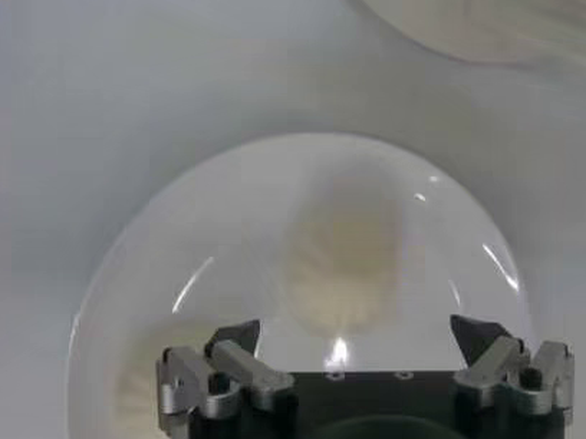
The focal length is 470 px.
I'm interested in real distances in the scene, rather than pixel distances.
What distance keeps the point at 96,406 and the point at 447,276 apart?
24.2cm

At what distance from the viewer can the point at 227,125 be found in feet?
1.043

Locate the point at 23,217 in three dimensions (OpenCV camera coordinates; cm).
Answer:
(-16.2, -0.1, 30.0)

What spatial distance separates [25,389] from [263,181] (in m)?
0.193

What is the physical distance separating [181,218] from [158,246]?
0.070 feet

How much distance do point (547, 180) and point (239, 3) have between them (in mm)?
265

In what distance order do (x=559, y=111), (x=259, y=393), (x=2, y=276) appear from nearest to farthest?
1. (x=259, y=393)
2. (x=2, y=276)
3. (x=559, y=111)

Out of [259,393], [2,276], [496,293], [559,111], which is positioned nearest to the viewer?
[259,393]

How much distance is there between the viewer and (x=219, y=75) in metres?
0.317

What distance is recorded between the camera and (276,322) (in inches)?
12.58

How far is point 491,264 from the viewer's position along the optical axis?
1.061ft

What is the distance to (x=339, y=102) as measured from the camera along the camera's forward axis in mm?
329

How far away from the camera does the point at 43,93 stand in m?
0.301

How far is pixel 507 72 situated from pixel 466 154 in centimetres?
7.3

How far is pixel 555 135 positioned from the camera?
1.169 ft

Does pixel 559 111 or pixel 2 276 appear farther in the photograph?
pixel 559 111

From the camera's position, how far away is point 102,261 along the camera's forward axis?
0.285 meters

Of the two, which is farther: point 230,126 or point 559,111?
point 559,111

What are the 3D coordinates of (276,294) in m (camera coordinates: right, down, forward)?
(-0.010, 0.050, 0.319)

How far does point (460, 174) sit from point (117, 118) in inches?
9.43

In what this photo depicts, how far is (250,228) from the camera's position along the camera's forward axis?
12.23 inches

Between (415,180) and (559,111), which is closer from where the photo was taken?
(415,180)

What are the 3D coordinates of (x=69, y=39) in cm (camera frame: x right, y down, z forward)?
(-13.6, -11.1, 30.3)
